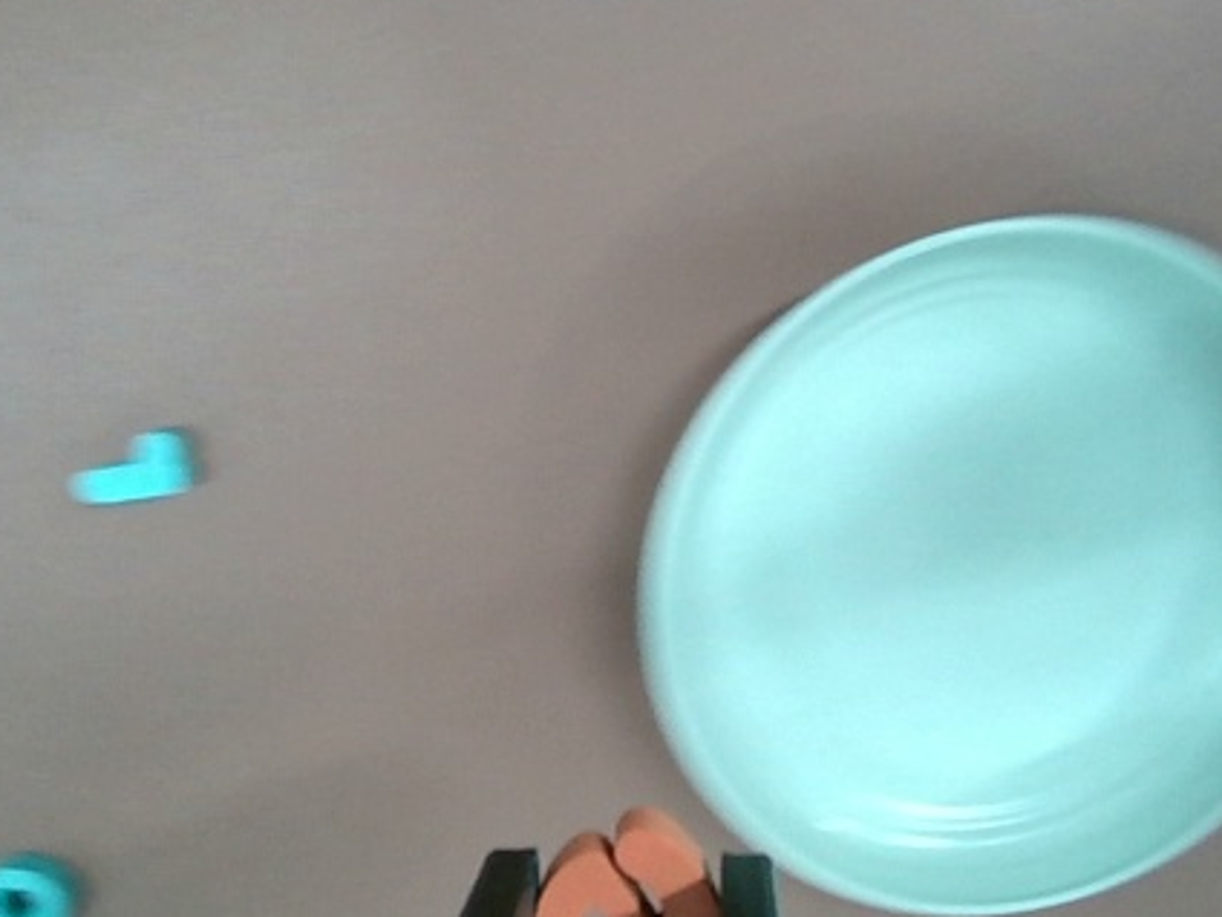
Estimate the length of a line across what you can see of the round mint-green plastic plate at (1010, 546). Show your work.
Physical span ≈ 19.8 cm
Edge pixels: (1005, 223), (1005, 909)
Apparent span = 909 − 223 = 686 px
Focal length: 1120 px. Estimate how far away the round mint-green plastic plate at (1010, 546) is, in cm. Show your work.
Distance from the camera = focal length × physical span / apparent span = 1120 × 19.8 / 686 = 32.3 cm
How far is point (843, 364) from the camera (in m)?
0.29
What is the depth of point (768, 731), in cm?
32.0
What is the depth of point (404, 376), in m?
0.29
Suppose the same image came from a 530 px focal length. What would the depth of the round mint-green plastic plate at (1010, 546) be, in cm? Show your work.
Distance from the camera = focal length × physical span / apparent span = 530 × 19.8 / 686 = 15.3 cm
